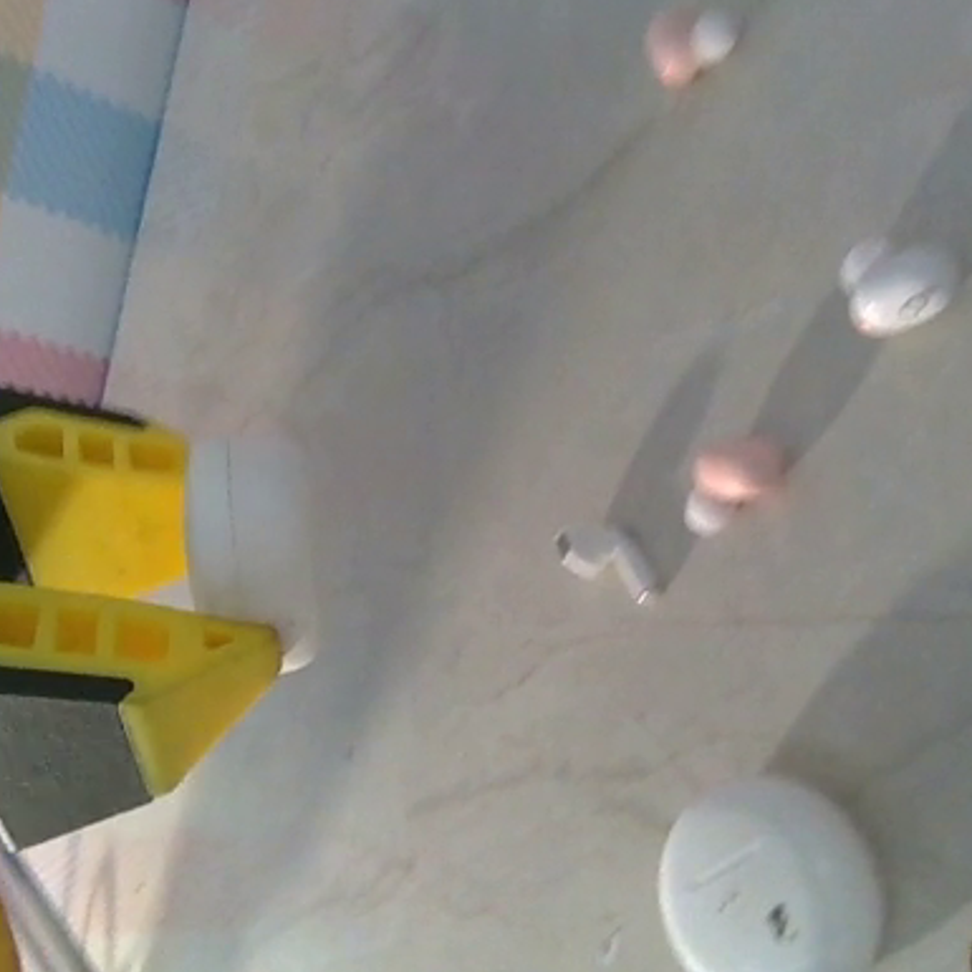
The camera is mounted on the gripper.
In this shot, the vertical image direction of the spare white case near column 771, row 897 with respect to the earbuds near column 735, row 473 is down.
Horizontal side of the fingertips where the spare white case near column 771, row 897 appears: right
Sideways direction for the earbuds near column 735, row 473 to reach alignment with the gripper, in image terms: left.
